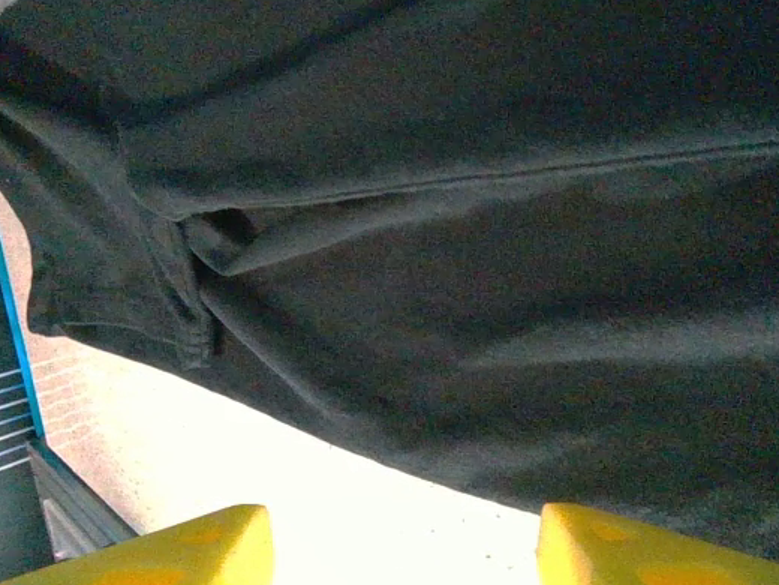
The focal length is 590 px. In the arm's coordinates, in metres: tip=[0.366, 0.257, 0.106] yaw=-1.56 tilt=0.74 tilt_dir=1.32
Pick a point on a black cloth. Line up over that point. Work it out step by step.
Black cloth: pixel (504, 218)
Going straight down, the gripper lands at: (622, 370)
Offset right in the image ≈ -0.037 m
Offset up in the image ≈ 0.037 m
Image right, in the arm's axes = (cos(yaw), sin(yaw)) = (cos(-1.56), sin(-1.56)) = (0.011, -1.000)
Image up, in the arm's axes = (-sin(yaw), cos(yaw)) = (1.000, 0.011)
Move = offset right × image right + offset up × image up = -0.037 × (0.011, -1.000) + 0.037 × (1.000, 0.011) = (0.037, 0.037) m
New position = tip + move = (0.366, 0.257) + (0.037, 0.037) = (0.403, 0.294) m
Length of the move = √(0.037² + 0.037²) = 0.052 m
Lined up to begin with (within 0.02 m)? 0.052 ≥ 0.02, so no
